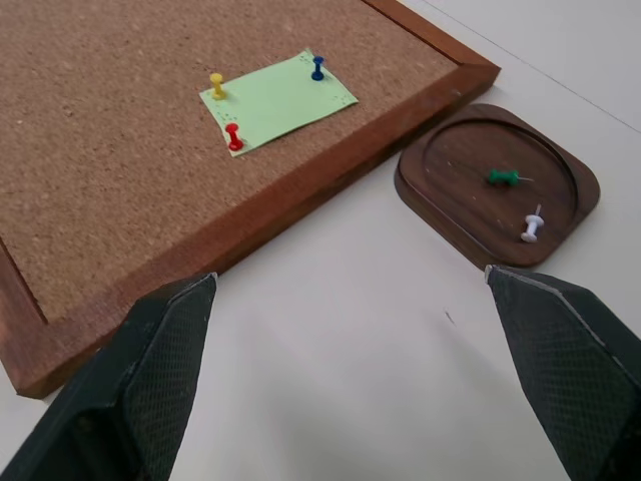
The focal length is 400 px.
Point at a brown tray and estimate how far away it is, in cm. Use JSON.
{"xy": [472, 210], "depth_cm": 19.7}
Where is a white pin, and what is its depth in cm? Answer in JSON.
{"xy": [531, 227], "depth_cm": 19.0}
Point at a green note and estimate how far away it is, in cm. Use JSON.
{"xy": [277, 101], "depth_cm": 22.3}
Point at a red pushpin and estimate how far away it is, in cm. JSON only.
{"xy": [234, 136], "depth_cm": 19.9}
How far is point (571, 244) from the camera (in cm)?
20.2
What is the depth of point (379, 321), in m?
0.174
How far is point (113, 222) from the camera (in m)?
0.178
